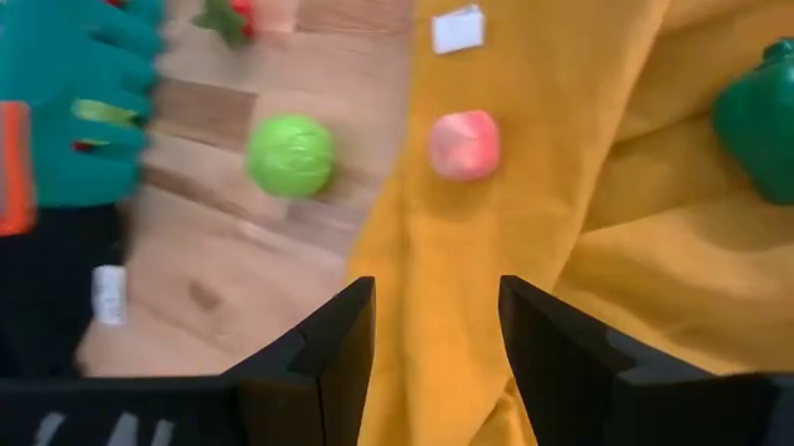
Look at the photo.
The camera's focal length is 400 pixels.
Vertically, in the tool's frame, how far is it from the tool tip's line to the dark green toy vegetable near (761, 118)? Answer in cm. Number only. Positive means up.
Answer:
4.2
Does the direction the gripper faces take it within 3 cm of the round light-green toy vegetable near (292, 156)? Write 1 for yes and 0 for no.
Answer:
0
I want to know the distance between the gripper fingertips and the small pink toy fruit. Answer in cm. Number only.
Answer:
8.3
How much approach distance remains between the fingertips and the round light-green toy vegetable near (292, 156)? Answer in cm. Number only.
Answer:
11.9
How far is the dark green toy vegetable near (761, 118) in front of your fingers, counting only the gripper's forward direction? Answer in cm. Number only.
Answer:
4.3
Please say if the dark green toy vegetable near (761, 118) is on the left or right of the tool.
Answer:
right
